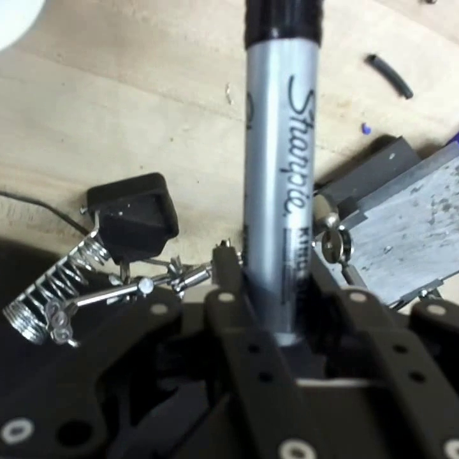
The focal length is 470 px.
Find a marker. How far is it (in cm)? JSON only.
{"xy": [284, 21], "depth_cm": 12.4}
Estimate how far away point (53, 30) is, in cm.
23.5
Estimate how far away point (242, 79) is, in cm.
27.1
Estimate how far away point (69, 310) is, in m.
0.26
